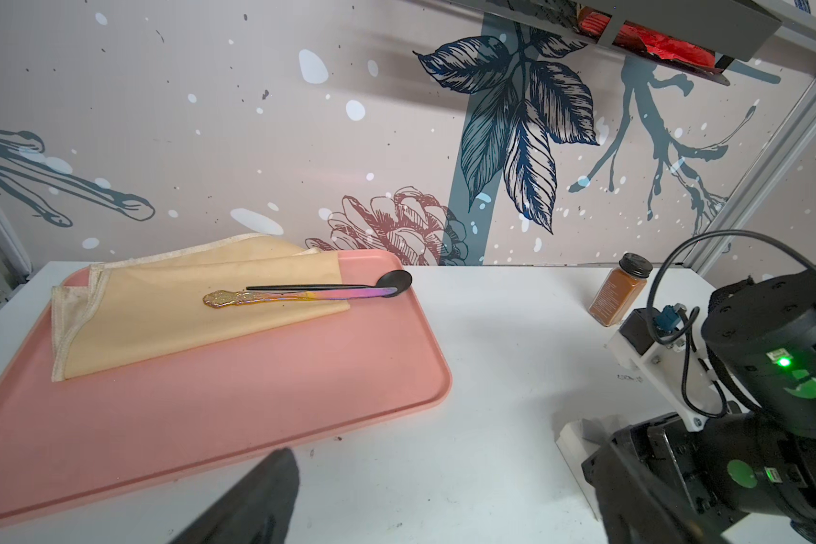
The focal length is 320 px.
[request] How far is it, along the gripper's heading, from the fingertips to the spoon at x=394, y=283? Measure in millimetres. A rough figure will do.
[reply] 346 millimeters
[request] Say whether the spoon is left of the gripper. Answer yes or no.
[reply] yes
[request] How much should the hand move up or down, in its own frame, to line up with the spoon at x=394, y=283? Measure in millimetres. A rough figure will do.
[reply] down 123 millimeters
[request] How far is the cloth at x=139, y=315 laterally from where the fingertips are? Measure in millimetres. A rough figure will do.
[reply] left 319 millimeters
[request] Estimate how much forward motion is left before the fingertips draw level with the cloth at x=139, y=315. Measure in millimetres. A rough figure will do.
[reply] 222 millimeters
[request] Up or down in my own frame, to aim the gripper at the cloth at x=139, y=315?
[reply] down
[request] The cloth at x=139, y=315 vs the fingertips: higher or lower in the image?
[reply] higher
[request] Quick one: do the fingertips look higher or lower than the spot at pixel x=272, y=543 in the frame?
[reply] higher
